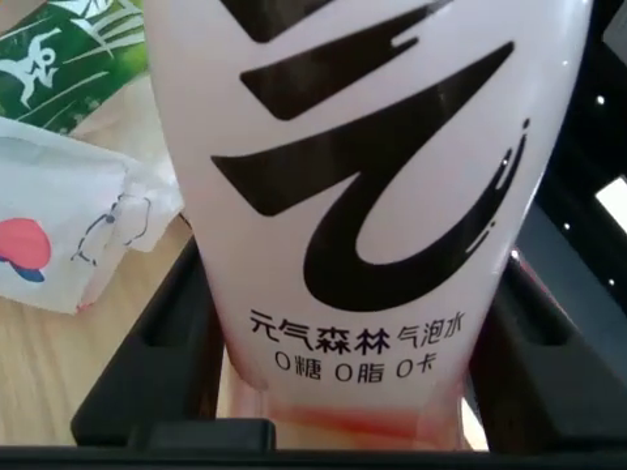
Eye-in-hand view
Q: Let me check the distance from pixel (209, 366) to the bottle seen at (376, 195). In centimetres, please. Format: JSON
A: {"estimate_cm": 5.0}
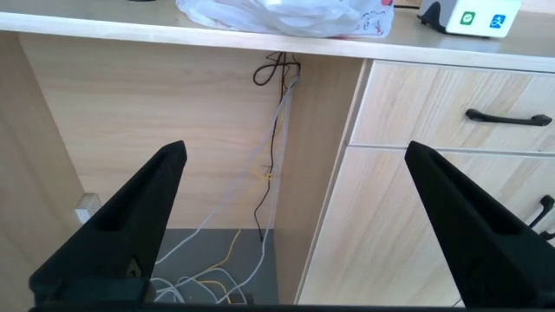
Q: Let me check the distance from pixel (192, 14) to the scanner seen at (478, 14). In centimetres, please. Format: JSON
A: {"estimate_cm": 39.8}
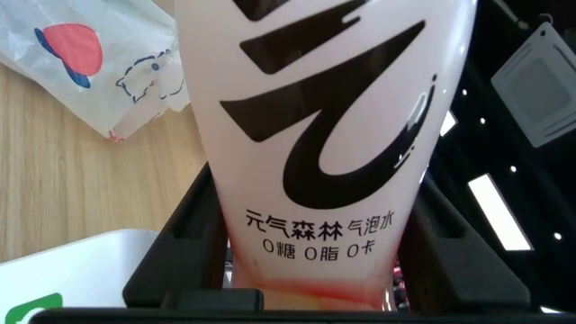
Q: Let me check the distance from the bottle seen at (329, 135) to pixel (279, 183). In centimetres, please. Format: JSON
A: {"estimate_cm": 1.6}
